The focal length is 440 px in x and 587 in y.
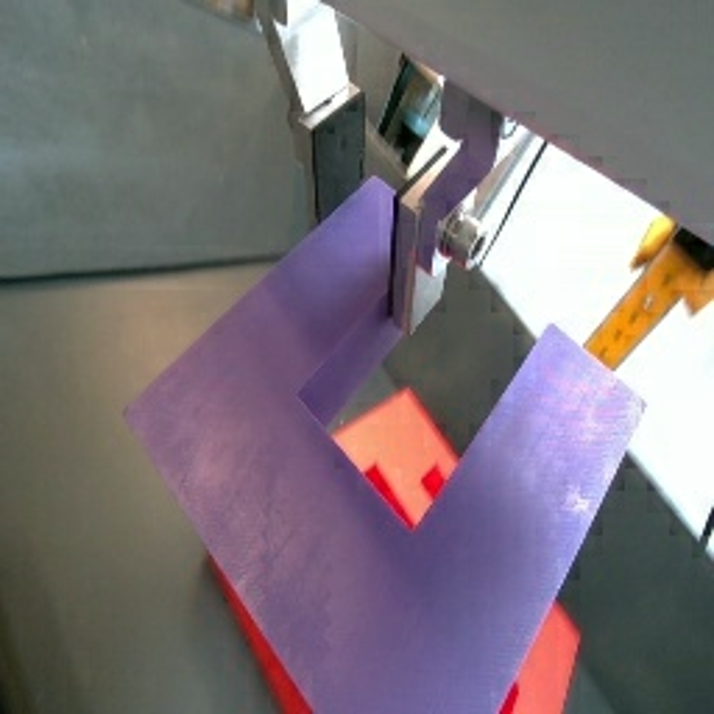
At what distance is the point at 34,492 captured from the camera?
27.0cm

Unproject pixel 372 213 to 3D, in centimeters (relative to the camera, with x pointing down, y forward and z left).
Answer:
(-5.1, 20.5, -1.1)

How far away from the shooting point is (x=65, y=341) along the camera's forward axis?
1.106 ft

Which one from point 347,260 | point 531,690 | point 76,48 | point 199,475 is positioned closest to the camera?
point 199,475

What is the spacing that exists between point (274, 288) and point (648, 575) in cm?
44.0

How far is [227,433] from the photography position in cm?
15.7

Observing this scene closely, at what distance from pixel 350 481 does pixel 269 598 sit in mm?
38

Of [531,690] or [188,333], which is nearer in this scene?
[531,690]

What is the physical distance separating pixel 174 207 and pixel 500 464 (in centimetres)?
39.8

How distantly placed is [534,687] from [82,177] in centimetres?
48.3

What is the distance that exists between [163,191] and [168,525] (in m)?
0.26

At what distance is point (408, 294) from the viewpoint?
17.8cm

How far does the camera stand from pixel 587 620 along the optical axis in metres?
0.45

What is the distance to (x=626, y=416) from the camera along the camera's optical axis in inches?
6.38

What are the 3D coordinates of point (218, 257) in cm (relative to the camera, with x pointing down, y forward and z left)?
(-8.3, 48.6, 14.6)

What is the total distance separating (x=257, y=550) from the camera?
5.56 inches

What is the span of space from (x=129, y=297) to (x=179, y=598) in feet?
0.71

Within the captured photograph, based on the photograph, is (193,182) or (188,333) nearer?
(188,333)

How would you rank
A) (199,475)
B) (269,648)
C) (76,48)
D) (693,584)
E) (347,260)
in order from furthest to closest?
(693,584), (76,48), (269,648), (347,260), (199,475)

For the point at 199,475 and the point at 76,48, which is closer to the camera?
the point at 199,475

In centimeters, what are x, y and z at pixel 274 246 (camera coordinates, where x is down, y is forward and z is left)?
(-10.5, 55.4, 9.5)

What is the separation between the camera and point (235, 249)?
504mm

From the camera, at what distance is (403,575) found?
0.450 feet
